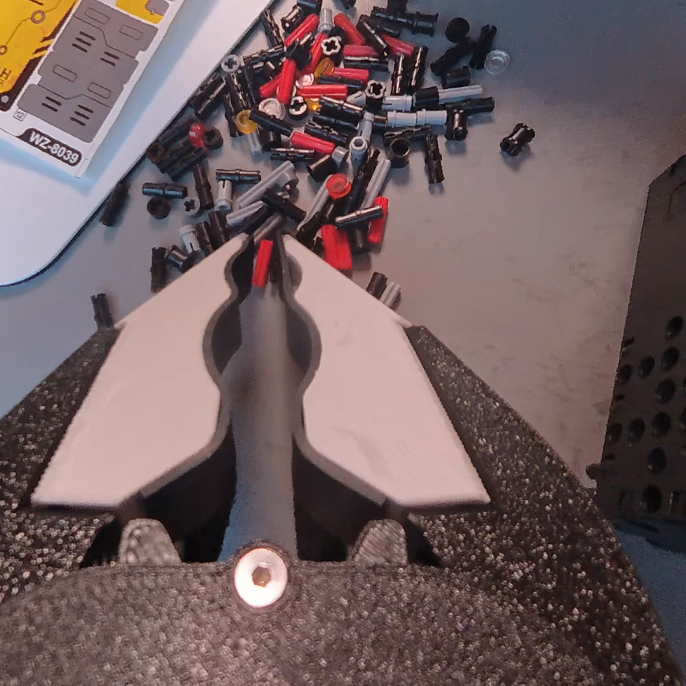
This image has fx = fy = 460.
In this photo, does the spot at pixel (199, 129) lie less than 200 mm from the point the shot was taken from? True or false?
True.
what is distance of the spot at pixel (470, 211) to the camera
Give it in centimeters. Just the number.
15.6
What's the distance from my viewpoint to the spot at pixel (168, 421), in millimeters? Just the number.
74
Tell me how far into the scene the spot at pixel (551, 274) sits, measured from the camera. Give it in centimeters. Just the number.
15.5
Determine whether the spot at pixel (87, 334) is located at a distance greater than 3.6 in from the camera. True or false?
True.
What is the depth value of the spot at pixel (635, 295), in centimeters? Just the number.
14.2
